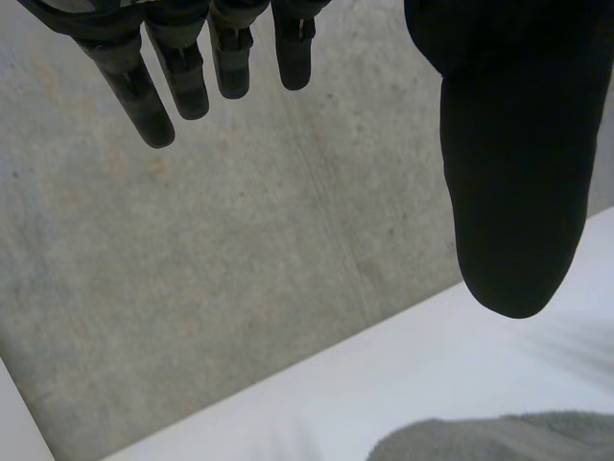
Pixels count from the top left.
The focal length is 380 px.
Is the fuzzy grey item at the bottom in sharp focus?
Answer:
No, it's somewhat blurry
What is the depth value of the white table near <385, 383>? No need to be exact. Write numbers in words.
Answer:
Fifty-three centimetres
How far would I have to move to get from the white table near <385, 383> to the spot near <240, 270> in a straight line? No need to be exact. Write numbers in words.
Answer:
Thirty centimetres
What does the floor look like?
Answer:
Mottled grey, like concrete
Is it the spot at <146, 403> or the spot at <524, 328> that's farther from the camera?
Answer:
The spot at <146, 403>
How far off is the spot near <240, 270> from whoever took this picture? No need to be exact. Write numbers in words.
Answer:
Sixty-five centimetres
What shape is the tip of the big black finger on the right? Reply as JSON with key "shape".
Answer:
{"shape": "rounded"}
